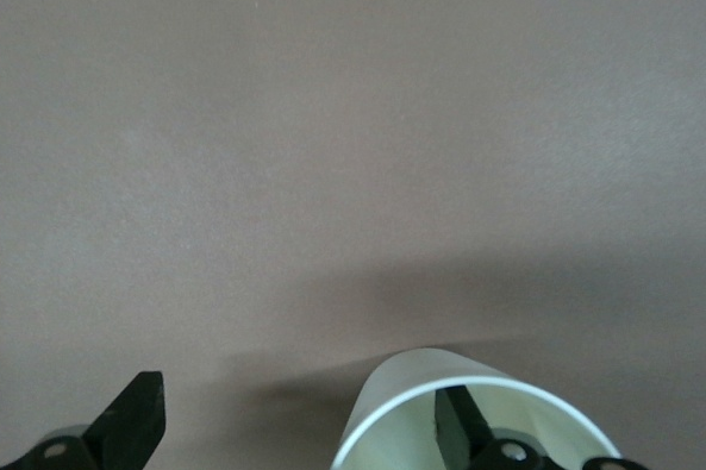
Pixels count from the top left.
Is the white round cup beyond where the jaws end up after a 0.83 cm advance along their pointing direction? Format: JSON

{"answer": true}

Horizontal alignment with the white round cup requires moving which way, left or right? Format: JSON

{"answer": "right"}

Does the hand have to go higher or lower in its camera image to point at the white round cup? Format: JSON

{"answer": "down"}

